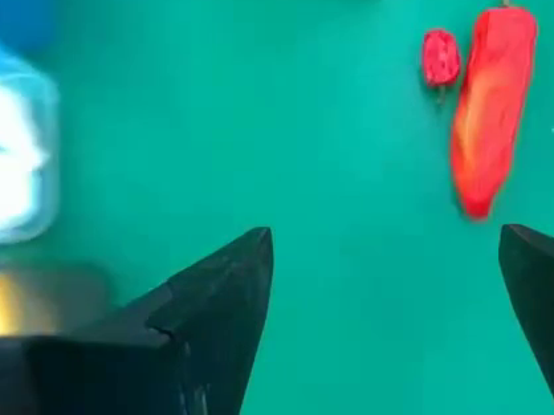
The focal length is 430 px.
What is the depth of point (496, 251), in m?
0.278
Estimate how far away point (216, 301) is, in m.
0.071
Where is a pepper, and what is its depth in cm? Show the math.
Pixel: (492, 110)
Edges: (467, 214), (513, 7)
Apparent span = sqrt((513 - 467)^2 + (214 - 7)^2) = 212 px
Physical span: about 13.1 cm
Depth = focal length * physical span / apparent span = 430 * 13.1 / 212 = 26.6 cm
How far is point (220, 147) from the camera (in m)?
0.309
